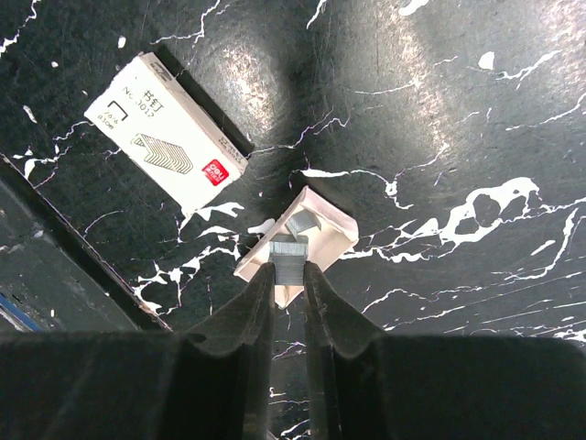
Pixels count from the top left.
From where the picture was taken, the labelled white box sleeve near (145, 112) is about 5.0 inches away.
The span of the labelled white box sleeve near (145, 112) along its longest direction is 2.1 inches.
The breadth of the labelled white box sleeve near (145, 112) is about 1.3 inches.
